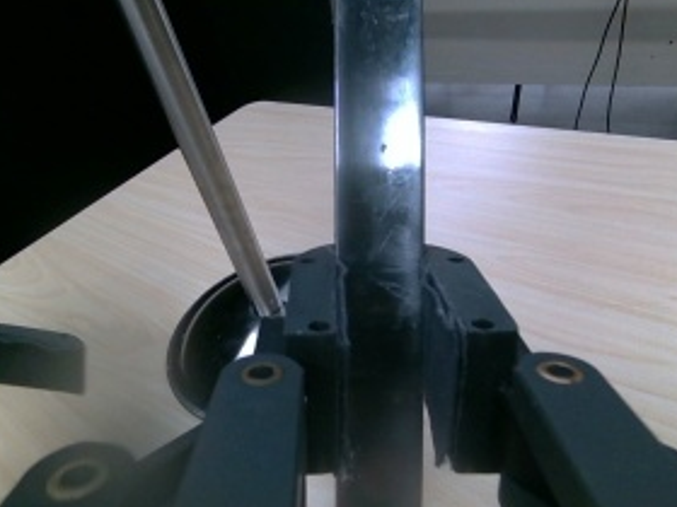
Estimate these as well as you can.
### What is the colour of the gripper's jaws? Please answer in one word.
Black

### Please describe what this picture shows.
A dark robotic gripper holds a shiny upright object above a light wood-grain table, with a slender metallic rod and a round, dark, glossy dish-like object beside it.

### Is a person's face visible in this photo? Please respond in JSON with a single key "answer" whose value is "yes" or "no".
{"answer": "no"}

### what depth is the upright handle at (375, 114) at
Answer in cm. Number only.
8.7

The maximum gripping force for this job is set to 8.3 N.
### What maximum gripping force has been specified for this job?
8.3 N

